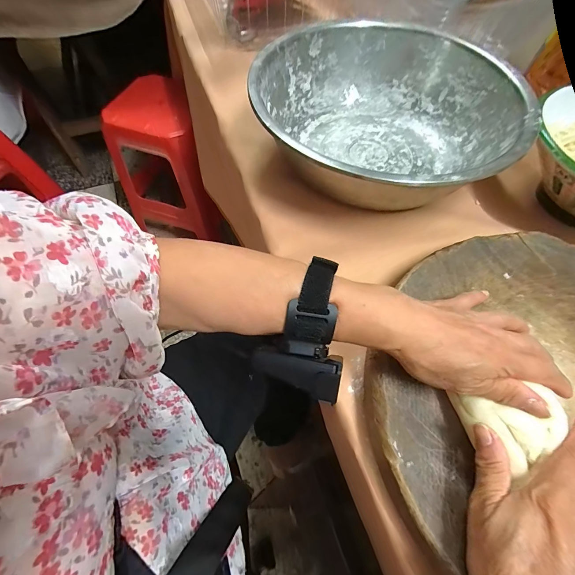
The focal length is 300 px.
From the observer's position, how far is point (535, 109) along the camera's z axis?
347mm

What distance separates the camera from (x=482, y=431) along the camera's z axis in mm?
211

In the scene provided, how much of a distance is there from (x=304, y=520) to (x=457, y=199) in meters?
0.874

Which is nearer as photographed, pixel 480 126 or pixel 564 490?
pixel 564 490

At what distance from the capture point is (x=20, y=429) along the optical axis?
13.8 cm

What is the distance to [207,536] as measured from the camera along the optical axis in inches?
10.19

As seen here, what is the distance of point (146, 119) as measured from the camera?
88.5 centimetres

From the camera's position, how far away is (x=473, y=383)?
21.1cm

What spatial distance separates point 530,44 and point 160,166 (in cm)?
149.7

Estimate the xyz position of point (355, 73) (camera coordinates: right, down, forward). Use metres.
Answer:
(0.113, -0.353, 0.496)

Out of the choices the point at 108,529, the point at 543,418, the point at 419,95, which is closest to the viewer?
the point at 108,529

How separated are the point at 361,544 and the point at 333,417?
731 millimetres

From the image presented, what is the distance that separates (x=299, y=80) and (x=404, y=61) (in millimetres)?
168

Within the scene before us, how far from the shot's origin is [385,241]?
1.235ft

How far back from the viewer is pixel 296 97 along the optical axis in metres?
0.473

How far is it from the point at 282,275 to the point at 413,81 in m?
0.472

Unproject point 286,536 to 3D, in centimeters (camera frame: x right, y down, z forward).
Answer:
(-0.2, 66.7, 80.4)

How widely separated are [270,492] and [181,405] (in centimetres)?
66.4

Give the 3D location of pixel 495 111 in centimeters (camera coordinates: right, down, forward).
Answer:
(28.1, -23.7, 40.4)

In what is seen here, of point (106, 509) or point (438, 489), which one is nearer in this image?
point (106, 509)

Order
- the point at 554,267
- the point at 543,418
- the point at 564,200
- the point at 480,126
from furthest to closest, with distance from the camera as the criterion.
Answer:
the point at 480,126, the point at 564,200, the point at 554,267, the point at 543,418

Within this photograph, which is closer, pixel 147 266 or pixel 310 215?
pixel 147 266

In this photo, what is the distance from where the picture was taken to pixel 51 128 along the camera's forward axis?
1.297 metres
